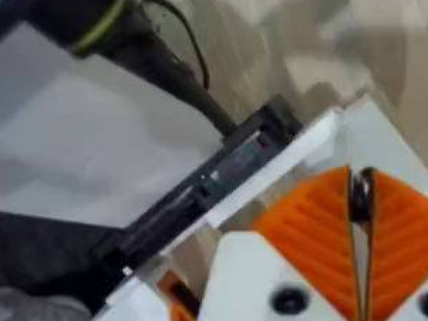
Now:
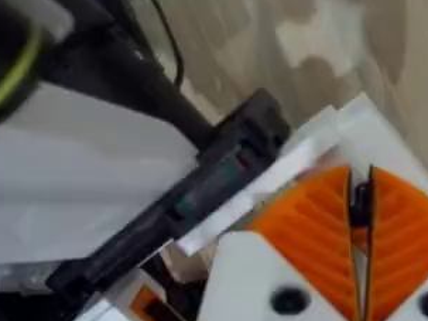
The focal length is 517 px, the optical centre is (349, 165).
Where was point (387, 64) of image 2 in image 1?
[387, 92]
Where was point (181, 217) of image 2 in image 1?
[208, 193]
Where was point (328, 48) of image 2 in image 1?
[333, 76]
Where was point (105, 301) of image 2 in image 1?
[136, 279]
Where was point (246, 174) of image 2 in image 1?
[265, 156]
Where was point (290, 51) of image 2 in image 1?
[299, 81]
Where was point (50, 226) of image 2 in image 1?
[101, 192]
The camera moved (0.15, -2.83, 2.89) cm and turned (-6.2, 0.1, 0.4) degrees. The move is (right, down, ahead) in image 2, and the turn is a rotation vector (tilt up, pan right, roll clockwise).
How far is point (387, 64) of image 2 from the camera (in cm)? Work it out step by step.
In image 1: (387, 92)
Lens distortion: small
Corrected for the turn = (387, 92) rotated by (6.2, -0.1, -0.4) degrees = (386, 34)
Parallax in y = 34 - 64 = -30 px
Pixels from centre = 34 - 165 = -131 px
Depth = (focal length * move down - pixels from centre * move ahead) / parallax = (517 * (-2.83) - (-131) * 2.89) / (-30) = (-1463.11 - (-378.59)) / (-30) = -1084.52 / (-30) = 36.2 cm
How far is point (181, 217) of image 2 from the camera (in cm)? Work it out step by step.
In image 1: (208, 193)
Lens distortion: small
Corrected for the turn = (208, 193) rotated by (6.2, -0.1, -0.4) degrees = (207, 138)
Parallax in y = 138 - 217 = -79 px
Pixels from centre = 138 - 165 = -27 px
Depth = (focal length * move down - pixels from centre * move ahead) / parallax = (517 * (-2.83) - (-27) * 2.89) / (-79) = (-1463.11 - (-78.03)) / (-79) = -1385.08 / (-79) = 17.5 cm
